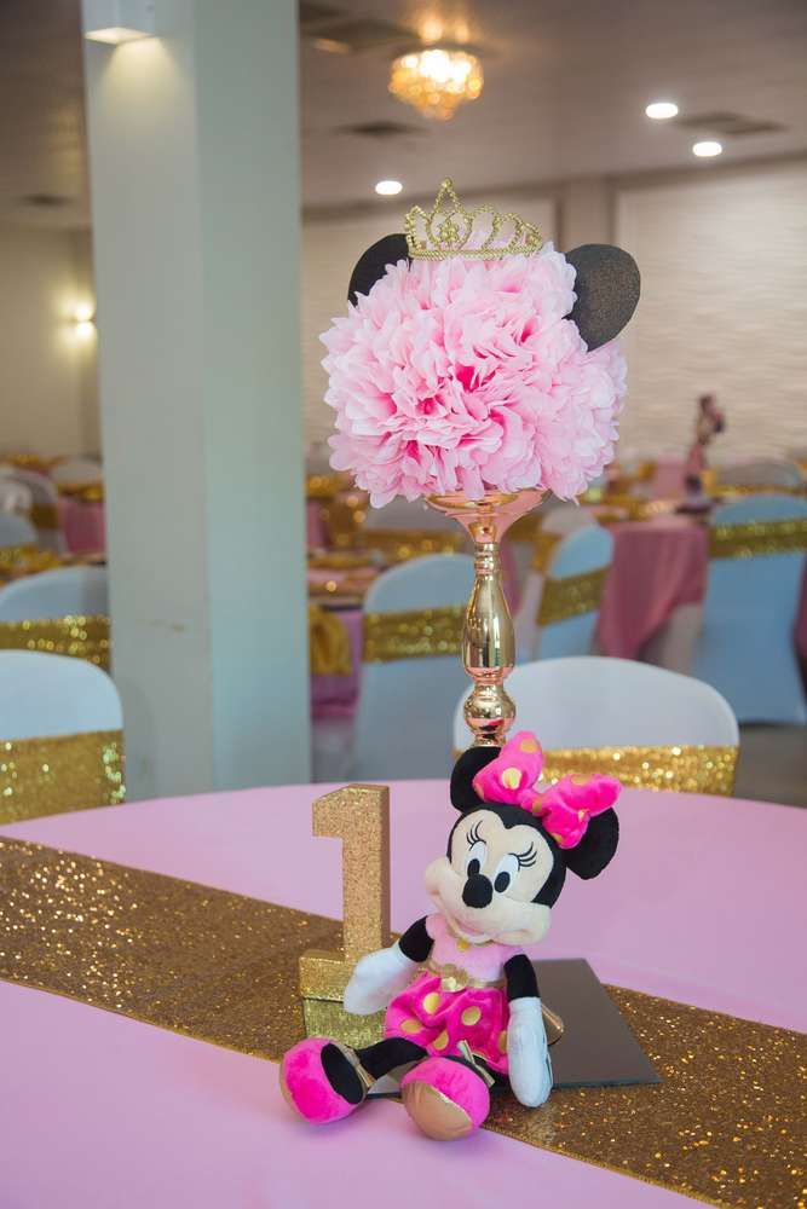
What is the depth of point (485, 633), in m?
1.197
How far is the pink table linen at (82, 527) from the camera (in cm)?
780.9
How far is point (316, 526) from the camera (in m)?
7.473
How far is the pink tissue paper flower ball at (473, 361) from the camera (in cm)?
105.8
